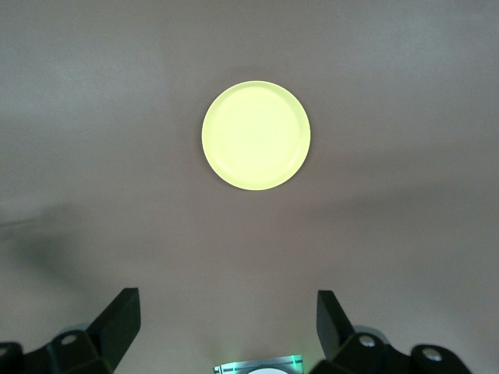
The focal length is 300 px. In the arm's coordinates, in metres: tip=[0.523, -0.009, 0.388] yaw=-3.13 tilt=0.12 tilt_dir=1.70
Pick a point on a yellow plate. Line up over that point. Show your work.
Yellow plate: pixel (255, 136)
Where the gripper would land: (240, 171)
Offset right in the image ≈ 0.028 m
Offset up in the image ≈ 0.062 m
Image right, in the arm's axes = (cos(yaw), sin(yaw)) = (cos(-3.13), sin(-3.13)) = (-1.000, -0.012)
Image up, in the arm's axes = (-sin(yaw), cos(yaw)) = (0.012, -1.000)
Move = offset right × image right + offset up × image up = 0.028 × (-1.000, -0.012) + 0.062 × (0.012, -1.000) = (-0.027, -0.062) m
New position = tip + move = (0.523, -0.009) + (-0.027, -0.062) = (0.496, -0.071) m
Length of the move = √((-0.027)² + (-0.062)²) = 0.068 m
Lined up before the move (within 0.02 m)? 0.068 ≥ 0.02, so no
